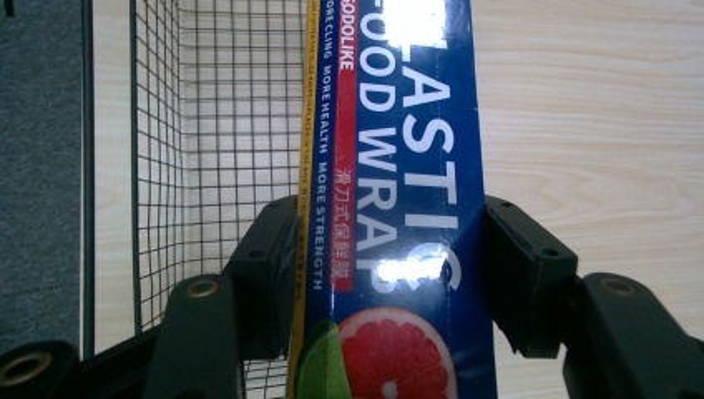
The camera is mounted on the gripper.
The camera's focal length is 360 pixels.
### How far away does the spot at pixel (699, 197) sit from the point where this was shot?
a. 62 centimeters b. 9 centimeters c. 32 centimeters d. 17 centimeters
c

### Would you say the spot at pixel (392, 67) sits under 6 centimeters away from the camera?
a. No b. Yes
a

### depth of the spot at pixel (155, 296)
a. 26 centimeters b. 43 centimeters
a

### Please compute the straight-line distance between the spot at pixel (392, 67) and the spot at pixel (699, 197).
a. 38 centimeters b. 19 centimeters
a

